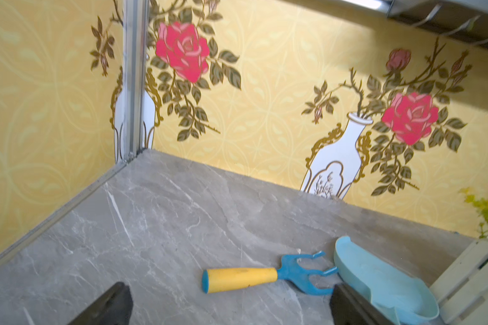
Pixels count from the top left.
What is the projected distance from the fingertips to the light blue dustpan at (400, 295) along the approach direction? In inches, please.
Around 6.0 in forward.
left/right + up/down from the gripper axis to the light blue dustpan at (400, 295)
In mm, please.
In the tool frame, pointing the fingers straight at the light blue dustpan at (400, 295) calls for a shift of 269 mm to the right and 218 mm down.
